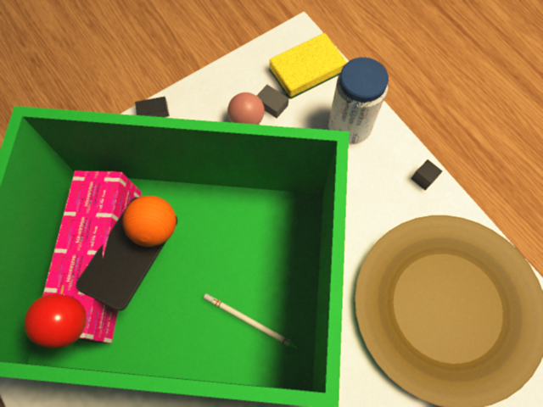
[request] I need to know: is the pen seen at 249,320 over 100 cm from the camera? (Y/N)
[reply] N
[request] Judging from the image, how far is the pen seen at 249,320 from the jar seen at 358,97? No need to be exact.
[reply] 33 cm
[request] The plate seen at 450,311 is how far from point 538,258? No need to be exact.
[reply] 81 cm
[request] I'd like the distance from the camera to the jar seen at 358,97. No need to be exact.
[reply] 63 cm
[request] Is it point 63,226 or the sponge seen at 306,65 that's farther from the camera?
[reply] The sponge seen at 306,65
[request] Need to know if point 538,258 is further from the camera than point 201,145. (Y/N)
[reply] Y
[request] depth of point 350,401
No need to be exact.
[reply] 62 cm
